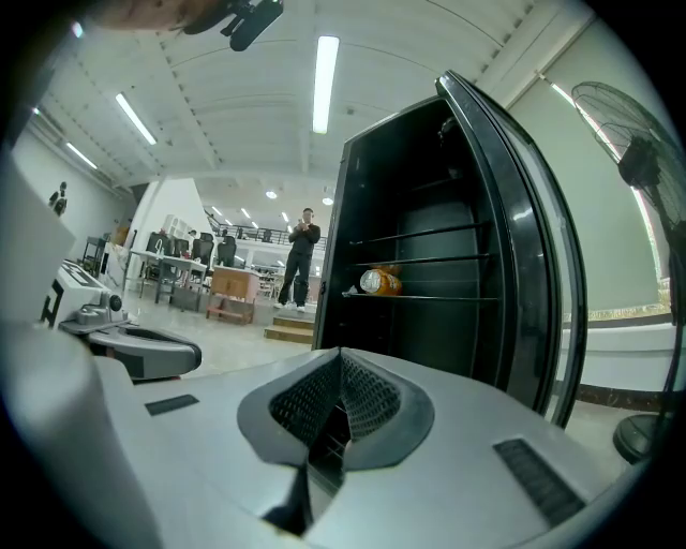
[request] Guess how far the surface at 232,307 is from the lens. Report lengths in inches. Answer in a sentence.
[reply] The surface at 232,307 appears at a camera distance of 83.3 inches.
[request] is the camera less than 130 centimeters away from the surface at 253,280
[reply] no
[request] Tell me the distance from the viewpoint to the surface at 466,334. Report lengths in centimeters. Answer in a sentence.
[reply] The depth of the surface at 466,334 is 37.3 centimeters.
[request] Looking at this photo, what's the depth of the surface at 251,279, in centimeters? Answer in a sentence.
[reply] Seen from the camera, the surface at 251,279 lies at a depth of 205.2 centimeters.
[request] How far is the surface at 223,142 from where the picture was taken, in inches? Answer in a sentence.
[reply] From where the picture was taken, the surface at 223,142 is about 77.3 inches away.
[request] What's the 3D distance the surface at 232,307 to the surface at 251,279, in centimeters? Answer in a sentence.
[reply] Between the surface at 232,307 and the surface at 251,279, the distance is 59.0 centimeters.
